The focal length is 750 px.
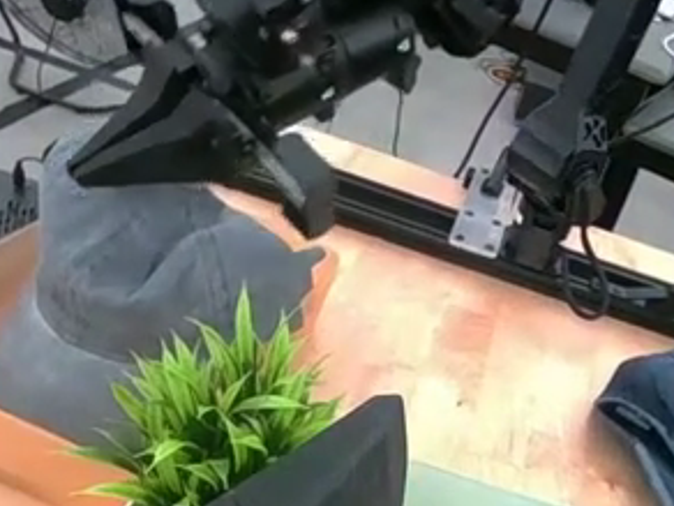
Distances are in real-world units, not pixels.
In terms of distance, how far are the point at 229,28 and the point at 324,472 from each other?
0.327 metres

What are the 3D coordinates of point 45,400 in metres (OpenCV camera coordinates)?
(-0.166, 0.087, 0.477)

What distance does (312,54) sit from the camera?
1.392ft

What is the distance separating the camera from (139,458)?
1.174ft

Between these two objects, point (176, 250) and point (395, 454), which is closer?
point (395, 454)

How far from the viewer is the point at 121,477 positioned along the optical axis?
1.332 feet

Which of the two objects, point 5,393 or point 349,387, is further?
point 349,387

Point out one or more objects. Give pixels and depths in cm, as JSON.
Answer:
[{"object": "grey hat", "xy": [128, 292], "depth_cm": 47.3}]

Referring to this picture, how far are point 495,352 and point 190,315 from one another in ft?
0.925

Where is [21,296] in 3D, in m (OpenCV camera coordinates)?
(-0.190, 0.028, 0.514)

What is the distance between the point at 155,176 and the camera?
42.7 cm

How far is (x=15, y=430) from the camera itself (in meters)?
0.423

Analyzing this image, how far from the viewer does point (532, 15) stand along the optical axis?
1097 millimetres

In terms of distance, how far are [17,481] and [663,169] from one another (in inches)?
34.71

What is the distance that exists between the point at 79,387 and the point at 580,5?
3.315 ft

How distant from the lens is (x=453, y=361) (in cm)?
62.0

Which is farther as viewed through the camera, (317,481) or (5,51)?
(5,51)

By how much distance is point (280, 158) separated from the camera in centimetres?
39.1
